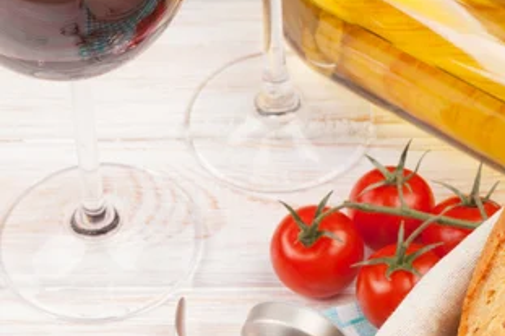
Width of the cherry tomato at 390,197 please. [centimeters] About 2.9 cm across.
Width of the wine glass base at 276,135 please. [centimeters] About 7.8 cm across.
How big is the cherry tomato at 390,197 along its longest side, in centimeters? It's about 4.2 cm long.
Depth of the green tomato stem at 410,215 from the viewer, in centimeters? Roughly 82.1 cm from the viewpoint.
